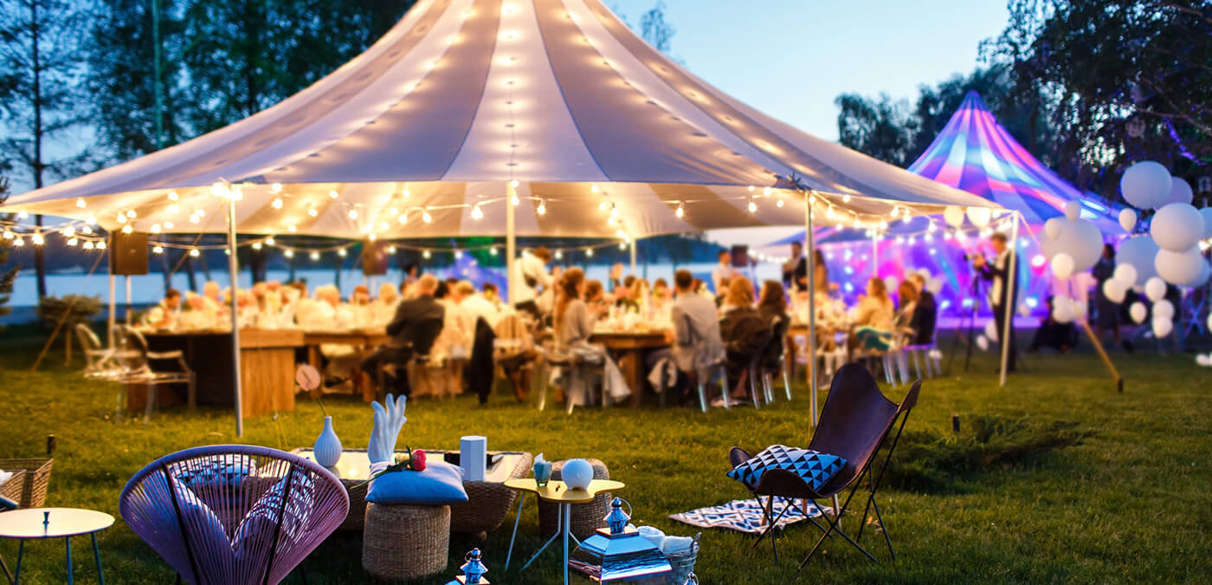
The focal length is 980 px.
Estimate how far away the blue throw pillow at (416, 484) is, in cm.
375.6
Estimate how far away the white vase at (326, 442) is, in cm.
433.2
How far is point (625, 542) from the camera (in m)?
3.09
